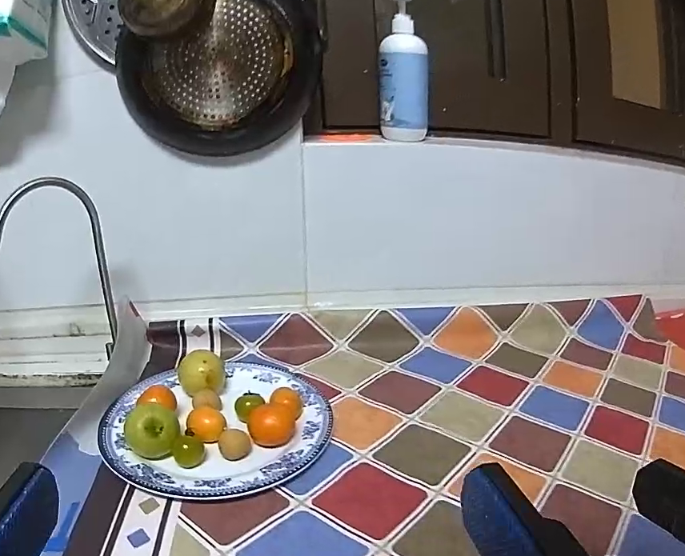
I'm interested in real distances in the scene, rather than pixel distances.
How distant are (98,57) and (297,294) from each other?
1.255 ft

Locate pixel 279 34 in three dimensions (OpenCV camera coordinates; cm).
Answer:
(-5.6, -25.7, 46.9)

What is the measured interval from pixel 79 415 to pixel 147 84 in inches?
13.74

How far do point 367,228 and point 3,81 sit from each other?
46.5cm

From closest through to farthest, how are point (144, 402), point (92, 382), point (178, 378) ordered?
point (144, 402) < point (178, 378) < point (92, 382)

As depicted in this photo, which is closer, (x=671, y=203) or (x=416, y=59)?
(x=416, y=59)

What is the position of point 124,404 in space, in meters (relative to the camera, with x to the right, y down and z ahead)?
(-0.216, 0.125, 0.444)

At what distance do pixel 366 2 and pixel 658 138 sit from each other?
20.63 inches

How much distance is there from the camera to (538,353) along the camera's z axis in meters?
0.596

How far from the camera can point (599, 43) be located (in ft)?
2.059

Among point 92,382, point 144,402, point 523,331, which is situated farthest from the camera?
point 523,331

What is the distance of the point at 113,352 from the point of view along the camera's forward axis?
1.505 ft

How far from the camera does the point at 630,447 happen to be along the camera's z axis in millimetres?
404

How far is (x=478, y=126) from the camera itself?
25.48 inches

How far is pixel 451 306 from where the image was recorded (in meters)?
0.617

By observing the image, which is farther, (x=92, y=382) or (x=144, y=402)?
(x=92, y=382)

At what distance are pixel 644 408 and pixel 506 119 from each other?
16.43 inches

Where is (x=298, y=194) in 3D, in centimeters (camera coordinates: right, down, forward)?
(-5.0, -9.9, 57.4)

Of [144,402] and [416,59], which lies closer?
[144,402]

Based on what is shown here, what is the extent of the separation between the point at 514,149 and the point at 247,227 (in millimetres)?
356

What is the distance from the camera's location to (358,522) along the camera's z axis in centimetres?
32.7

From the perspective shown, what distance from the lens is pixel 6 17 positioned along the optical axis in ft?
1.138

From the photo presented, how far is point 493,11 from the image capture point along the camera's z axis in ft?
1.997
